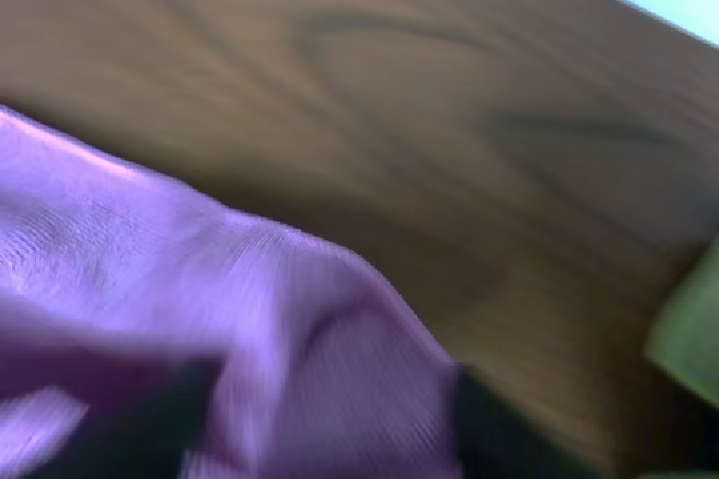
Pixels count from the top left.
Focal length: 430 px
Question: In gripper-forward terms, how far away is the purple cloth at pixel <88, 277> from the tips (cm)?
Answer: 8.4

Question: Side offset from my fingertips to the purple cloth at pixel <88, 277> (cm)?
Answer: left by 9.8

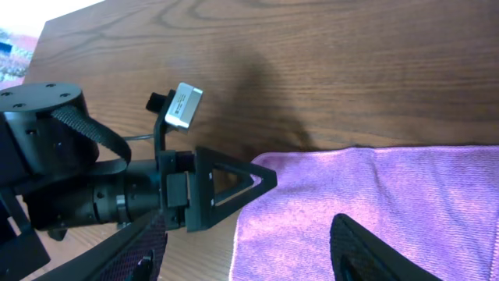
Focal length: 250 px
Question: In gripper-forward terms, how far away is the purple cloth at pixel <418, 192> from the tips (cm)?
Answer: 12.0

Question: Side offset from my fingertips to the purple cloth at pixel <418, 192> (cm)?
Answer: right by 15.8

